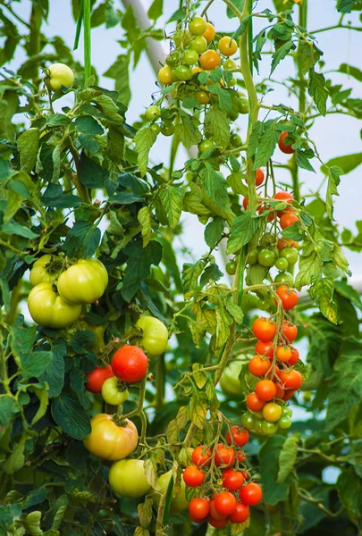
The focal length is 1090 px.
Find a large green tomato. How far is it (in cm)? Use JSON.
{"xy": [51, 307], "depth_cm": 163.7}
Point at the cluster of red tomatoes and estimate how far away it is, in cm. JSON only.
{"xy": [272, 377], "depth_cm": 155.6}
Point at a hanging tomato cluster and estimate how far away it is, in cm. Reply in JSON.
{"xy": [222, 482], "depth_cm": 158.8}
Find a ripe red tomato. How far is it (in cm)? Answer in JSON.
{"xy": [130, 364], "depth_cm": 164.5}
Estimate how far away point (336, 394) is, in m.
2.13
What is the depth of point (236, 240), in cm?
156.0
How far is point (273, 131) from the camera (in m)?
1.56
